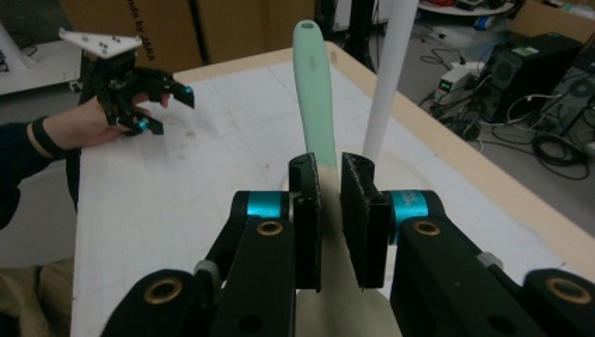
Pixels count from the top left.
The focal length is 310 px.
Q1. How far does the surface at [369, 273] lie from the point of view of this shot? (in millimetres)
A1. approximately 78 millimetres

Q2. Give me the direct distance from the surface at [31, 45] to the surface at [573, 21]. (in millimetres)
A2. approximately 3535 millimetres

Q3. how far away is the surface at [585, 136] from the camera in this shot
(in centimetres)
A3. approximately 148.0 centimetres

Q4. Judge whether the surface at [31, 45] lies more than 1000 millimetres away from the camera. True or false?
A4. true

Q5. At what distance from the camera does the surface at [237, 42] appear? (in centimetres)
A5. approximately 192.8 centimetres

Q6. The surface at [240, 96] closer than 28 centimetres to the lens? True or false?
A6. false

